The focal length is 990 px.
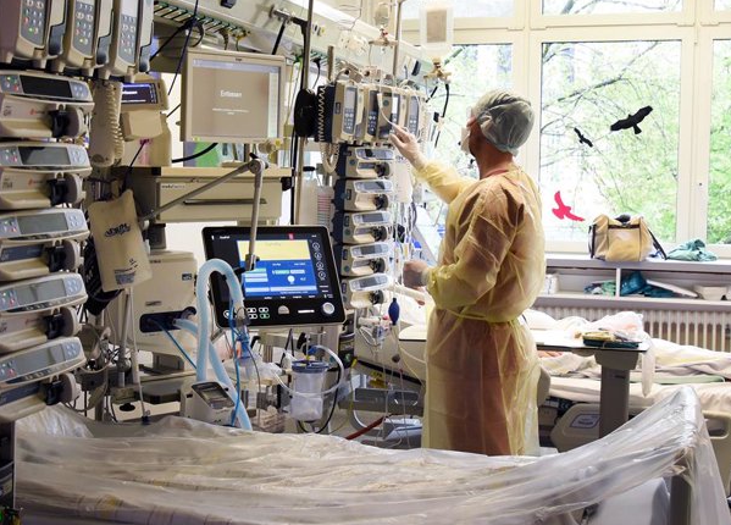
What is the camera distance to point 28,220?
1725 mm

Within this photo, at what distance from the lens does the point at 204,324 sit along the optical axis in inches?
90.0

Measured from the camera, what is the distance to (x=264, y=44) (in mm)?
3437

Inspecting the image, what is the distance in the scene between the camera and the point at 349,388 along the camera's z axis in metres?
4.06

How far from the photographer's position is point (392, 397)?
412cm

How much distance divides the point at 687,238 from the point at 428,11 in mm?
2611

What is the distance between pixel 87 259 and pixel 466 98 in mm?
5017

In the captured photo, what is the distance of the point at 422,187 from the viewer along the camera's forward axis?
15.4ft

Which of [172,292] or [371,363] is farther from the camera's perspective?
[371,363]

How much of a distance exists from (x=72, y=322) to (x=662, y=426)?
1.07 metres

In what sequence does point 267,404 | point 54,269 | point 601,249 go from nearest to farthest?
point 54,269
point 267,404
point 601,249

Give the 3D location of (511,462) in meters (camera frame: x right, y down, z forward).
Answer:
(0.29, 0.40, 1.99)

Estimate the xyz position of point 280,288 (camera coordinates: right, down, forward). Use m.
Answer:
(-0.23, 0.07, 2.73)

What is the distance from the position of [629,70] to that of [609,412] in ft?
12.2

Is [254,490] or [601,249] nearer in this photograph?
[254,490]

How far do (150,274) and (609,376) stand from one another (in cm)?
189

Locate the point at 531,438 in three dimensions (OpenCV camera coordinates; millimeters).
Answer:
(555, 590, 3320)

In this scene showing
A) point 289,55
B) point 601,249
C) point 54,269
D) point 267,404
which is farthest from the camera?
point 601,249

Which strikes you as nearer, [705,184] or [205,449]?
[205,449]

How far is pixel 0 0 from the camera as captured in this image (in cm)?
162

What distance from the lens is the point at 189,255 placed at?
2738mm

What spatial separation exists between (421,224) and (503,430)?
9.27ft

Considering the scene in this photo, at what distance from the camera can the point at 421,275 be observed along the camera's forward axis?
3.26 metres
